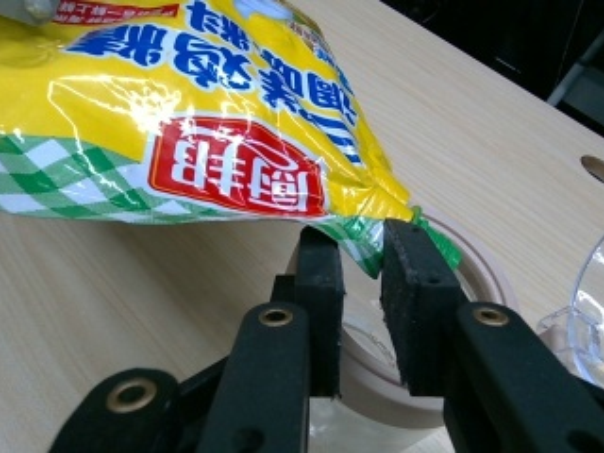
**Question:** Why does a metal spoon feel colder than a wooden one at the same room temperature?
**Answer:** Metal conducts heat away from your hand faster than wood does.

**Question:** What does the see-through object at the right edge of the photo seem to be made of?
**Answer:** It seems to be made of clear plastic.

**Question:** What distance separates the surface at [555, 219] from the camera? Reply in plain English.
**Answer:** Roughly 33.5 cm from the viewpoint.

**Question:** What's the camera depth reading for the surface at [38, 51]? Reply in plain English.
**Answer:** 9.8 cm, roughly.

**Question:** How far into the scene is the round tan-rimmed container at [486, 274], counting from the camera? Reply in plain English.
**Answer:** 13.6 cm, roughly.

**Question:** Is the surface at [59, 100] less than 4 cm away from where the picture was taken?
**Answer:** no

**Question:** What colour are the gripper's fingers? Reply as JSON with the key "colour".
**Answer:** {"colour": "black"}

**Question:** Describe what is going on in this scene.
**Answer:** A black gripper is holding the corner of a shiny, brightly printed food packet above a round, clear container with a tan rim. The packet has Chinese writing on it that appears upside down. Everything is above or on a light wood-look table, with part of a clear plastic object at the right edge.

